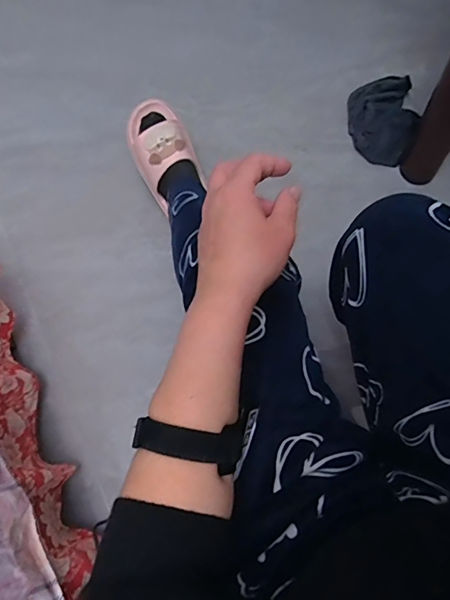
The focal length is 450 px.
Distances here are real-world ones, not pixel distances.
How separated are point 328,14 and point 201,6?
0.314m

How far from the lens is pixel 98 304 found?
88.2cm

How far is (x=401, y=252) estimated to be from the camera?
1.299 feet

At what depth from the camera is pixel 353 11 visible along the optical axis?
1191 millimetres

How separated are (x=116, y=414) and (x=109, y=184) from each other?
1.526 ft

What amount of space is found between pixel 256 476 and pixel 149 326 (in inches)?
19.46

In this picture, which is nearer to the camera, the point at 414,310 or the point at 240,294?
the point at 240,294

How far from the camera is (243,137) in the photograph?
41.05 inches

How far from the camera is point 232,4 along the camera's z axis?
3.855ft

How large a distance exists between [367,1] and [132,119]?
749 mm

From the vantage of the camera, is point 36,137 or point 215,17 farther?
point 215,17

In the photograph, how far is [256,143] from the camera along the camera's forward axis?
103.6cm

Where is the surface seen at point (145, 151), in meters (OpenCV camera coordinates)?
(-0.143, -0.263, 0.857)

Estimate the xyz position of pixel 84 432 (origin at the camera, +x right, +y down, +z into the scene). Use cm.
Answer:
(-24.6, 23.7, 78.0)

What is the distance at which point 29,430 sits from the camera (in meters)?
0.723

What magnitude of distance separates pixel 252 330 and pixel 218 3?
1046mm

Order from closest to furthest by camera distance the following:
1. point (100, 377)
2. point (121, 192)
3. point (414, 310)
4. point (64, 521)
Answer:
point (414, 310) → point (64, 521) → point (100, 377) → point (121, 192)

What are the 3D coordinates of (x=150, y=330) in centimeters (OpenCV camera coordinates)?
(-13.9, 6.2, 85.1)

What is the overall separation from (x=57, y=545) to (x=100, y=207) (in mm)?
624

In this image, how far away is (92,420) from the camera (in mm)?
791

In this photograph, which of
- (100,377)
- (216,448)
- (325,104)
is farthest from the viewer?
(325,104)

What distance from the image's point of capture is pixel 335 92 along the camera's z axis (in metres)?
1.045

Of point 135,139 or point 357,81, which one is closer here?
point 135,139
